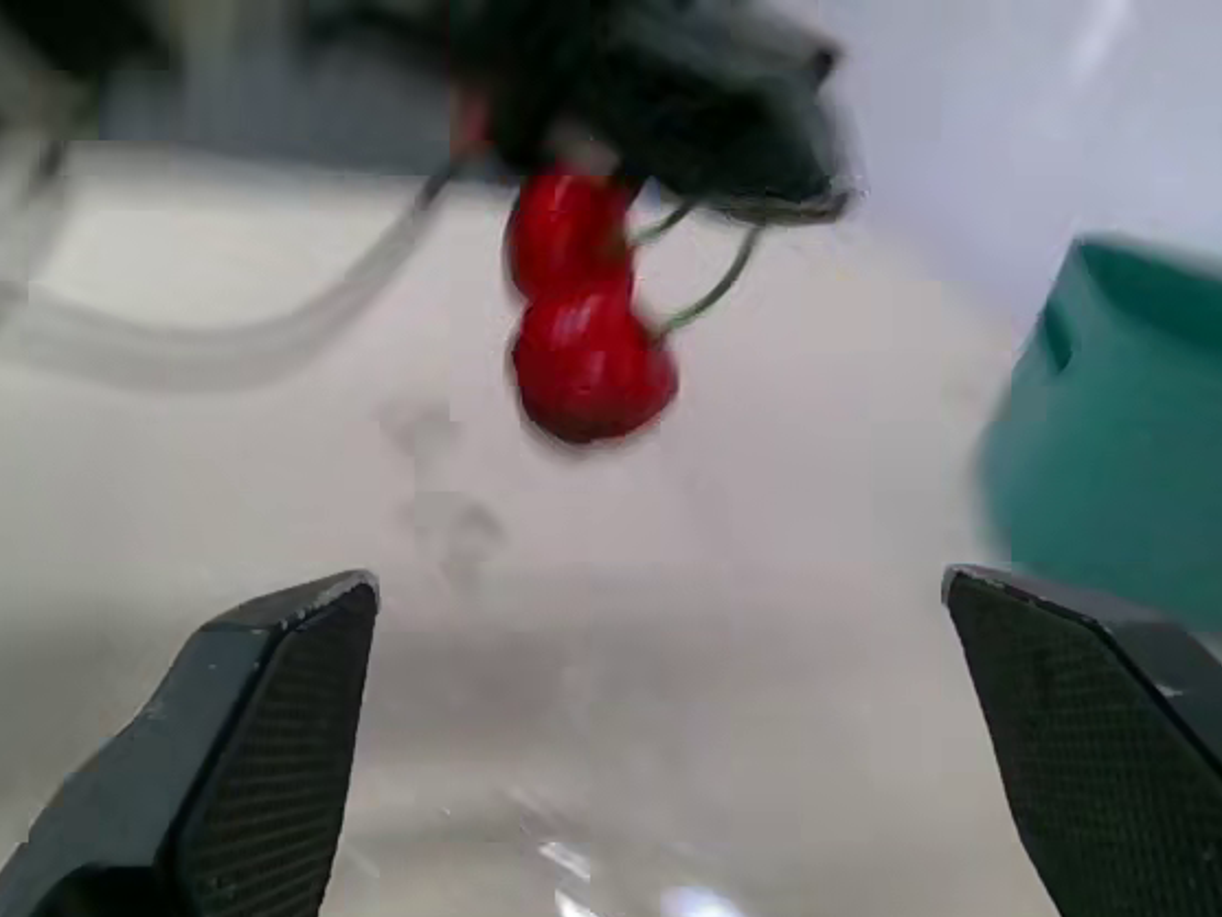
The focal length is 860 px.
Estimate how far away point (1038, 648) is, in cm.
8.3
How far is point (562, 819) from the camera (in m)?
0.307
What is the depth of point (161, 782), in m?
0.060
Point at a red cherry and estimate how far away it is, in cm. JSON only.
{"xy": [597, 378], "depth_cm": 16.2}
